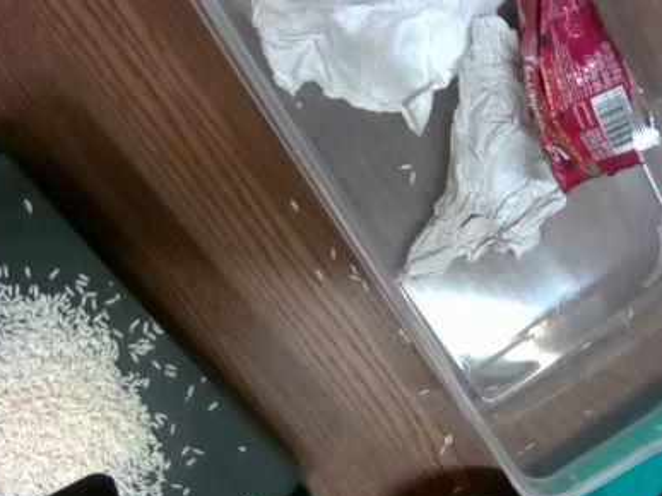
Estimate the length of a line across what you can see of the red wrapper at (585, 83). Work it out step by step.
Real size ≈ 5.4 cm
Endpoints: (530, 99), (629, 72)
Apparent size = sqrt((629 - 530)^2 + (99 - 72)^2) = 103 px
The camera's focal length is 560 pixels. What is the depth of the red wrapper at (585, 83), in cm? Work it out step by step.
Distance = focal length * real size / apparent size = 560 * 5.4 / 103 = 29.4 cm
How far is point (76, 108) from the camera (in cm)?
28.6
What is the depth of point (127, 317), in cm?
30.7
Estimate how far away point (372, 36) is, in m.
0.269
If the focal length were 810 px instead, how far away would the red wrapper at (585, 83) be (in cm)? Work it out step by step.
Distance = focal length * real size / apparent size = 810 * 5.4 / 103 = 42.5 cm
